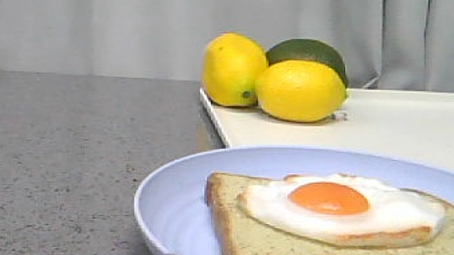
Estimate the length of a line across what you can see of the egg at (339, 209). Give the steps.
Actual size ≈ 10.0 cm
Edges: (240, 199), (442, 220)
Size in pixels = √((442 − 240)² + (220 − 199)²) = 203 px
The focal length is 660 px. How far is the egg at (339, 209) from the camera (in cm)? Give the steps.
Distance = focal length × actual size ÷ size in pixels = 660 × 10.0 ÷ 203 = 32.5 cm
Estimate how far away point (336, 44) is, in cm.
77.9
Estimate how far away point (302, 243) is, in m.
0.317
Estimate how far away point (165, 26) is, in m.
0.759
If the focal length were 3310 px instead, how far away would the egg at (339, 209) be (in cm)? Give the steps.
Distance = focal length × actual size ÷ size in pixels = 3310 × 10.0 ÷ 203 = 163.1 cm
